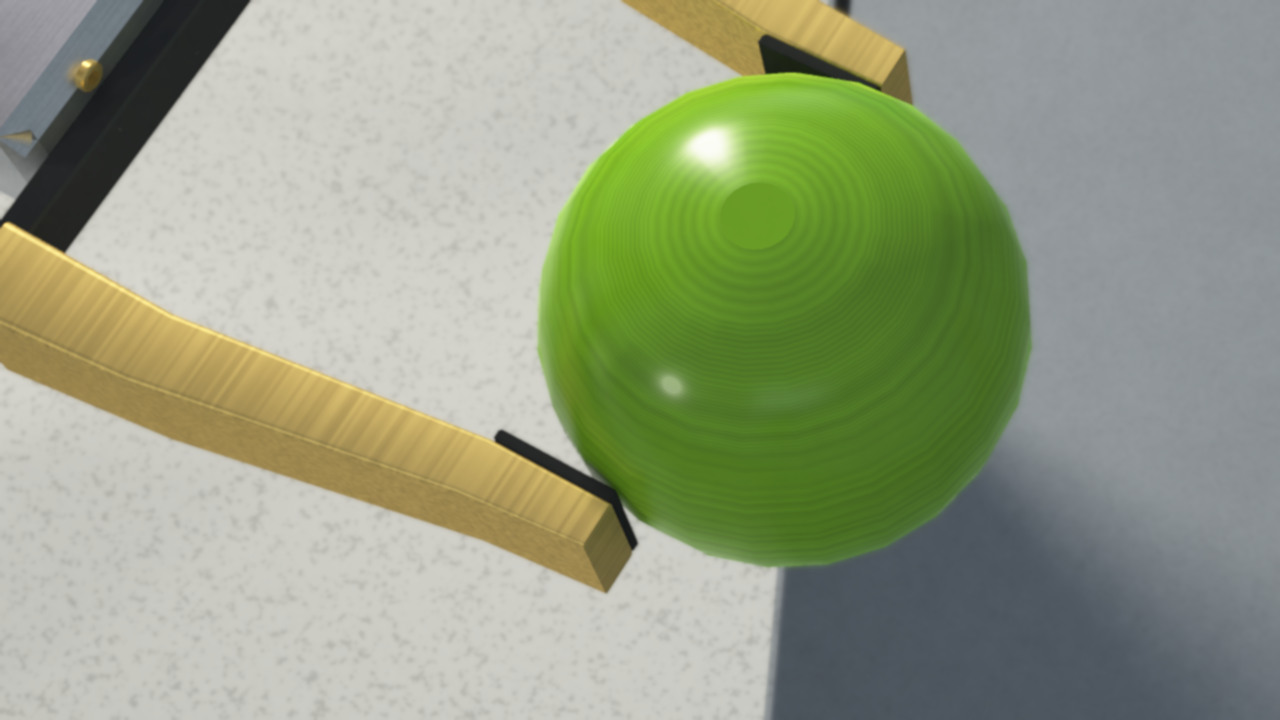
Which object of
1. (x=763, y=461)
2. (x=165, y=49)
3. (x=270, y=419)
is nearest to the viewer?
(x=763, y=461)

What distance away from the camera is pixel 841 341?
1.211ft

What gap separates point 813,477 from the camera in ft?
1.23

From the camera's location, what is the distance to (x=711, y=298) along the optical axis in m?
0.37

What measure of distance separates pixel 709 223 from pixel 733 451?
0.03m

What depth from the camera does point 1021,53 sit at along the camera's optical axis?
1.68 m

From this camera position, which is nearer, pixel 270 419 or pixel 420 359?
pixel 270 419

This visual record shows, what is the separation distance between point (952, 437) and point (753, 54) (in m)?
0.08

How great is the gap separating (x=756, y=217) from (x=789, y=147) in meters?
0.01

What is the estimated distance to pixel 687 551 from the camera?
754mm

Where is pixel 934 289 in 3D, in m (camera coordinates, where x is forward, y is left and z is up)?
(0.374, -0.039, 0.009)

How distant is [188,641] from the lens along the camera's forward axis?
738 mm

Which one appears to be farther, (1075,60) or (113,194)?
(1075,60)

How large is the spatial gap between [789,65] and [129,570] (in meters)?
0.38

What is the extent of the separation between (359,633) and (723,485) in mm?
376

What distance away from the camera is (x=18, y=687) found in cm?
73.1

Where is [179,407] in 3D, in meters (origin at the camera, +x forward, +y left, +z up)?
(0.410, 0.067, -0.007)

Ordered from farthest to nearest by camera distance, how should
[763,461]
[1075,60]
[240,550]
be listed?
[1075,60], [240,550], [763,461]

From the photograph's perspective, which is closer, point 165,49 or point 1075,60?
point 165,49

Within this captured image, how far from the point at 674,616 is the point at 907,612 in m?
0.74

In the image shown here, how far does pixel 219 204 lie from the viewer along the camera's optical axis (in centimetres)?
81.6

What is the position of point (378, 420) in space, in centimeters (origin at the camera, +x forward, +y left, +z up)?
(40.0, 3.7, -0.9)

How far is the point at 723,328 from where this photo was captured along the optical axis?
0.37m
